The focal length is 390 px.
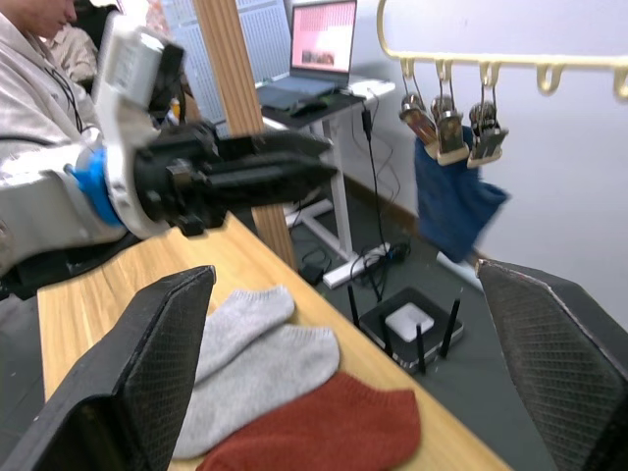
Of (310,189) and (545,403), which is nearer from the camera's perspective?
(545,403)

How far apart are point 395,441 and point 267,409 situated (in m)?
0.107

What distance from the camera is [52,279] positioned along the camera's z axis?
9.06 inches

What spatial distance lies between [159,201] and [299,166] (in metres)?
0.079

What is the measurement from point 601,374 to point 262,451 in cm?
28.3

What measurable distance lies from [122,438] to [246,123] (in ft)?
2.067

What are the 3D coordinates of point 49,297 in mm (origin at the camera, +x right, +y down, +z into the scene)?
(-366, 90, 522)

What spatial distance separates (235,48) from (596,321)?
65.5 cm

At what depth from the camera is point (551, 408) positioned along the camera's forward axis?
0.073 m

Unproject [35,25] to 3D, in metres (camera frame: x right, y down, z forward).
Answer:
(-0.680, -0.507, 0.922)

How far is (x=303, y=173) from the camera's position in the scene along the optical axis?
0.620 ft

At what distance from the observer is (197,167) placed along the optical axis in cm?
20.3

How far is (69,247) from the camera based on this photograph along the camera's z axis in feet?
0.739

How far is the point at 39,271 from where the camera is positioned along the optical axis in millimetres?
225

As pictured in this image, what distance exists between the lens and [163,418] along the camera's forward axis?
0.236 feet

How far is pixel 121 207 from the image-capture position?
0.204 metres

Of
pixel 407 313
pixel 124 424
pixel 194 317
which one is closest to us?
pixel 124 424

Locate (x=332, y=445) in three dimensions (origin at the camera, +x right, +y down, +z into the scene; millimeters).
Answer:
(14, 162, 289)

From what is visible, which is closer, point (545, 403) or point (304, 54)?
point (545, 403)

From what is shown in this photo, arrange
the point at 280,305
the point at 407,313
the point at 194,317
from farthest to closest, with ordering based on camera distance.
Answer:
the point at 407,313, the point at 280,305, the point at 194,317

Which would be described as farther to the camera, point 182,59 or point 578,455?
point 182,59

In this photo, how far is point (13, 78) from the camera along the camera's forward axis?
2.779ft

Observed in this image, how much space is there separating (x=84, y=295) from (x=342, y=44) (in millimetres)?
985
